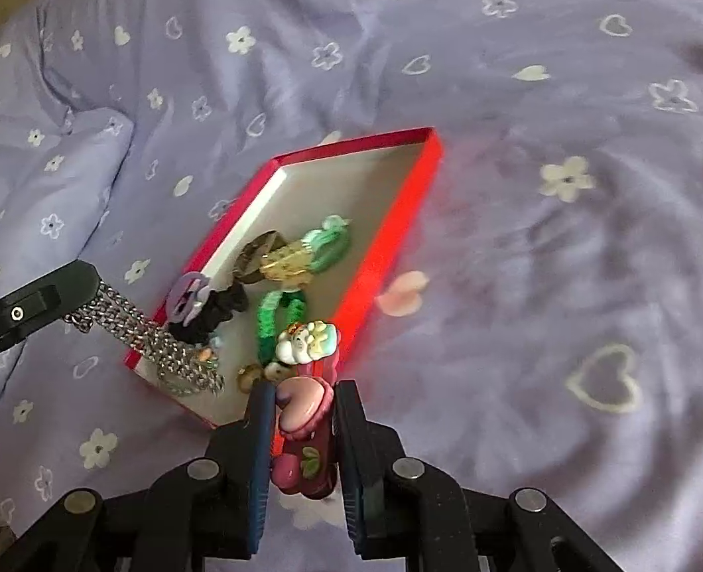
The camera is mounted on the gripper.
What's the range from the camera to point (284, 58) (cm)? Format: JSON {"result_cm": 51.5}
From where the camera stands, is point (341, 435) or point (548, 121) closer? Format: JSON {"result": "point (341, 435)"}
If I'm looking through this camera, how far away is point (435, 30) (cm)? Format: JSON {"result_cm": 43.2}
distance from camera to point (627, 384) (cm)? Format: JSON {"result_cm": 15.7}
